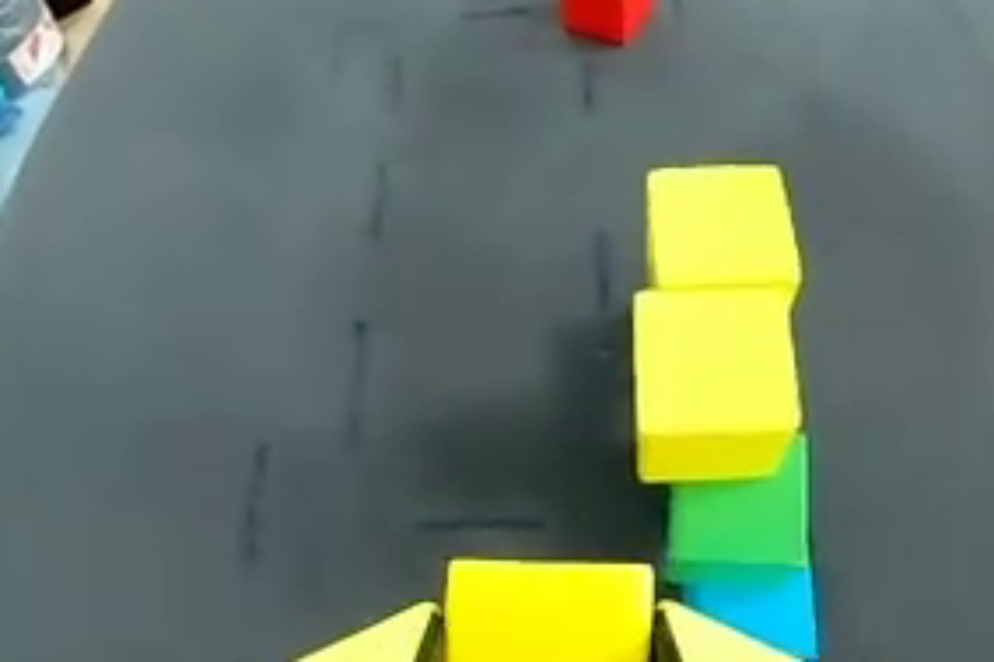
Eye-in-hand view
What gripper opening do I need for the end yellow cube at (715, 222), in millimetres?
approximately 31 millimetres

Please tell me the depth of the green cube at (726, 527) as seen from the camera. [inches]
approximately 5.9 inches

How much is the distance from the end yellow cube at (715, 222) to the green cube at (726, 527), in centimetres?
approximately 6.4 centimetres

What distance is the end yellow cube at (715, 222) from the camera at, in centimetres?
approximately 15.0 centimetres

